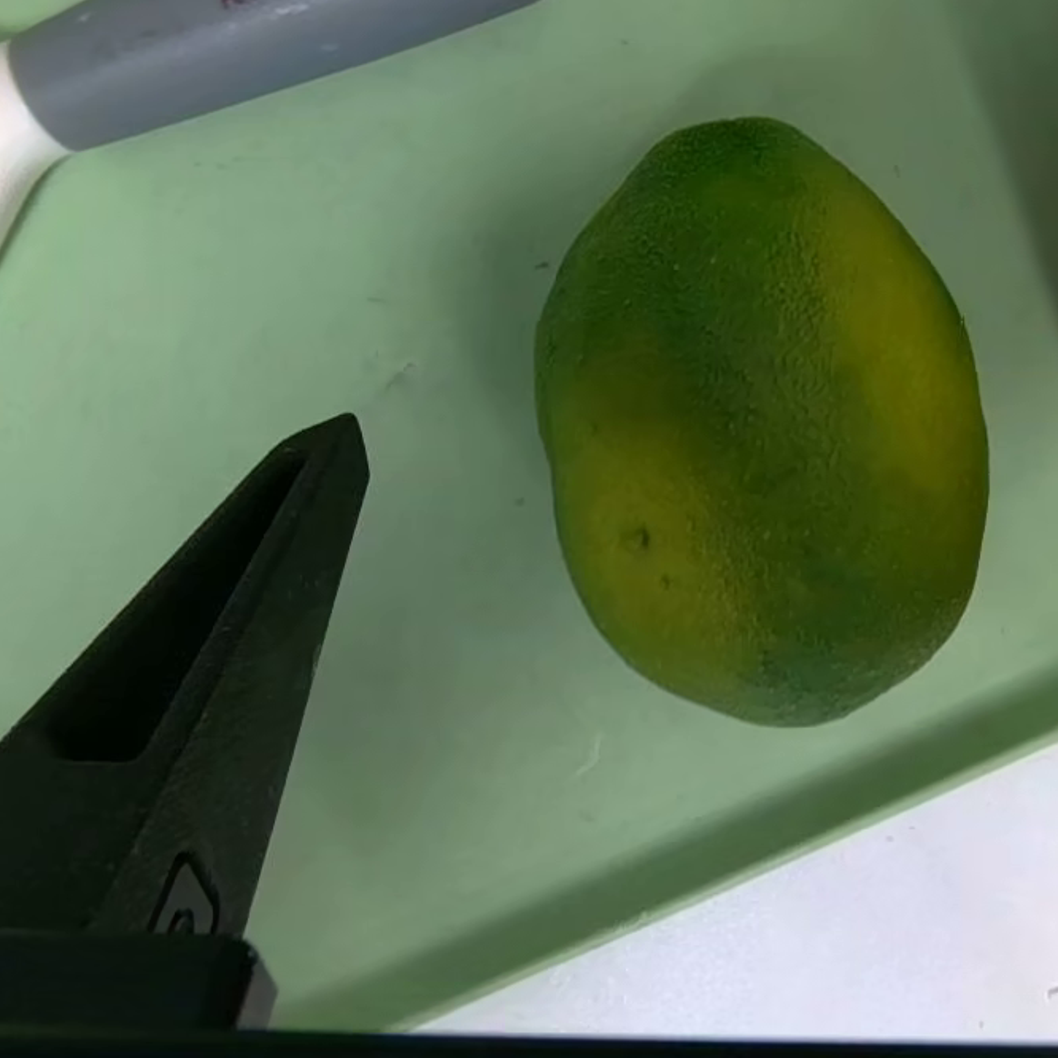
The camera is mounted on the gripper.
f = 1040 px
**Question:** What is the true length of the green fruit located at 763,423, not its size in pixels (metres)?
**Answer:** 0.082 m

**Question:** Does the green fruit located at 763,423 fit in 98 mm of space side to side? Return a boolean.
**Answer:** true

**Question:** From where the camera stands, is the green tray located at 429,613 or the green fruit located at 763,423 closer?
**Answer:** the green fruit

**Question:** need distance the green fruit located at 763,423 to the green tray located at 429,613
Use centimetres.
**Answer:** 9.1 cm

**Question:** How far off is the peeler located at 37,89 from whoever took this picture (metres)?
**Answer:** 0.150 m

